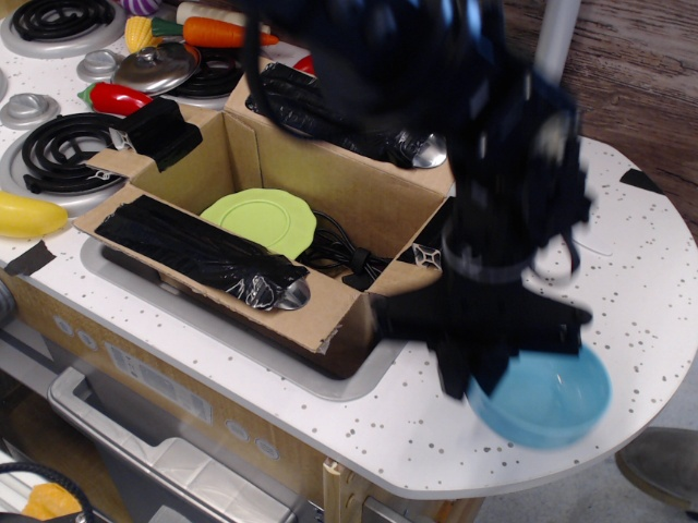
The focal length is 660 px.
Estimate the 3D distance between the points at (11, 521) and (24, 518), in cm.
0.5
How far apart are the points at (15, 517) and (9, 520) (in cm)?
0.2
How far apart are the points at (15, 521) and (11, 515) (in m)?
0.003
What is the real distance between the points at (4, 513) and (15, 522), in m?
0.007
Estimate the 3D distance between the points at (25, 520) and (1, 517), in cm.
1.0
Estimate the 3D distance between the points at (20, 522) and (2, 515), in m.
0.008
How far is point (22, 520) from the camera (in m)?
0.260
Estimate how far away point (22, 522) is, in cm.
26.0
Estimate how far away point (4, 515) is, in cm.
26.2
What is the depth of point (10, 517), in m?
0.261
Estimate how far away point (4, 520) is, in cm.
26.0
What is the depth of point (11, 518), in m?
0.261
